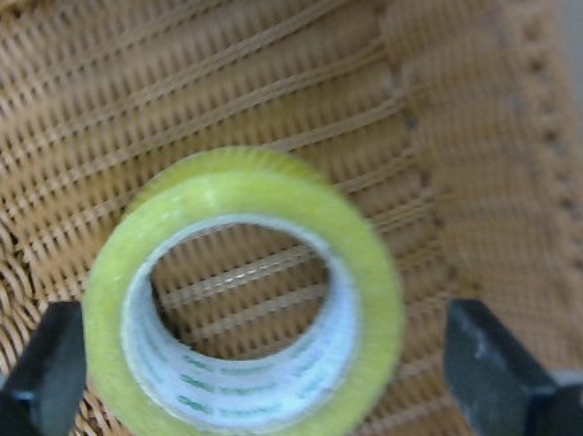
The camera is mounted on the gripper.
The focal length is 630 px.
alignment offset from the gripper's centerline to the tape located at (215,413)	left: 1.4 cm / down: 7.4 cm
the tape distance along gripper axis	6.9 cm
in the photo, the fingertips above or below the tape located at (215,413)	above
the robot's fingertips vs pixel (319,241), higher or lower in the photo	lower
